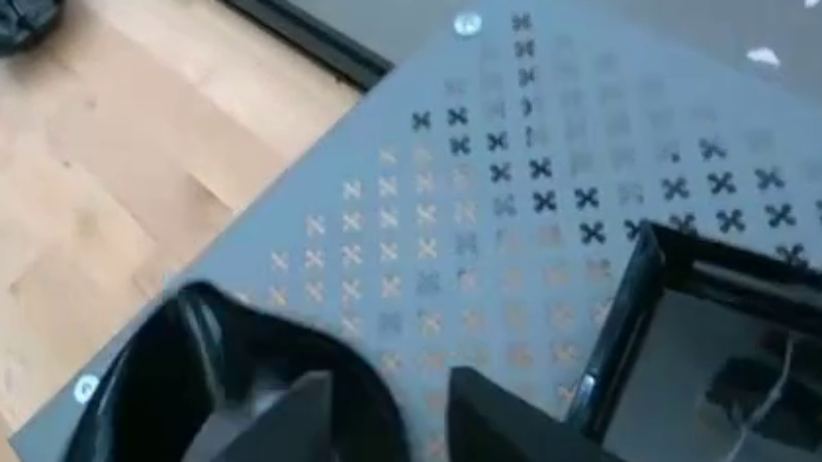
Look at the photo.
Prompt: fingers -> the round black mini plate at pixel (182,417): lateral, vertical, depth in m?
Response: The displacement from the fingertips to the round black mini plate at pixel (182,417) in the end-effector frame is 0.045 m to the left, 0.030 m down and 0.039 m forward.

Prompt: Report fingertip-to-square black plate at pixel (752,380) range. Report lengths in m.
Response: The square black plate at pixel (752,380) is located 0.079 m from the end effector's fingertips.

